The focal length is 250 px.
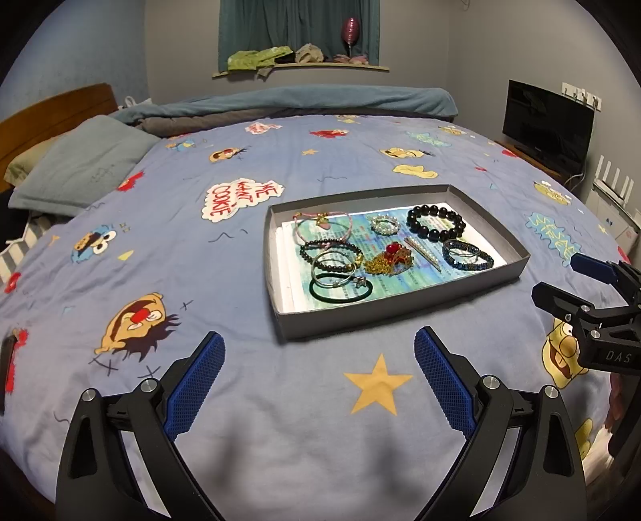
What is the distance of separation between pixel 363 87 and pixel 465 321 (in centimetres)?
126.3

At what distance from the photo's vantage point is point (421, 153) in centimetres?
58.5

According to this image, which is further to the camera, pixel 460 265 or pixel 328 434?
pixel 460 265

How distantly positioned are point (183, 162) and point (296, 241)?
54.1 centimetres

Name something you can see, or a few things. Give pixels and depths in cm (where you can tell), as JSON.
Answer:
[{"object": "pearl hair pin", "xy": [423, 253], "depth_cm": 28.2}, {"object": "grey shallow box", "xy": [405, 311], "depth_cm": 21.3}, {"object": "blue bead bracelet", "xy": [467, 255]}, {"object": "rolled blanket", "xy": [301, 104], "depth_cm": 98.8}, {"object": "pink cord bracelet", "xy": [321, 227]}, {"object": "black bead bracelet", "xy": [435, 223]}]

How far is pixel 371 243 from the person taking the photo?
0.301 m

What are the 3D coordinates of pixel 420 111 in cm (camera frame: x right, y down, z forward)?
(51.5, -78.9, 101.8)

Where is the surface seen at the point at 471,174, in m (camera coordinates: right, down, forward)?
(0.365, -0.219, 0.488)

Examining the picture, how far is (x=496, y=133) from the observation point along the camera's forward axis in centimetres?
134.6

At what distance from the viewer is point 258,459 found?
0.439ft

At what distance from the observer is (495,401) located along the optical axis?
55 mm

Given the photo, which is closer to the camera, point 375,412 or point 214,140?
point 375,412

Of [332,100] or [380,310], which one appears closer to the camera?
[380,310]

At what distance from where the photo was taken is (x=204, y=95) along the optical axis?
1664 millimetres

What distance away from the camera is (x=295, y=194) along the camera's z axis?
41.5 centimetres

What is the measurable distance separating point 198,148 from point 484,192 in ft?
2.733

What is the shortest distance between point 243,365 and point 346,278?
136mm

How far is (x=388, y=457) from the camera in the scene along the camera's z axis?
5.39 inches
